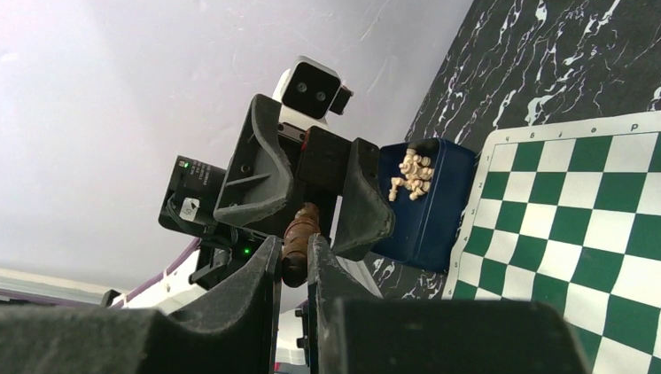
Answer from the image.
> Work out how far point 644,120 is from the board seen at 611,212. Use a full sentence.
Between point 644,120 and the board seen at 611,212, the distance is 88mm.
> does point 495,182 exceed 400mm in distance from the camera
yes
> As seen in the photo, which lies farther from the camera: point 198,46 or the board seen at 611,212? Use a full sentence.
Ranking point 198,46 and the board seen at 611,212 by depth, the farther comes out as point 198,46.
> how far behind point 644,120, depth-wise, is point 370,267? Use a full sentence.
Taking point 644,120 as the reference, point 370,267 is farther away by 359mm.
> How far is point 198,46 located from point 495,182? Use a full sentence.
Between point 198,46 and point 495,182, the distance is 508mm.
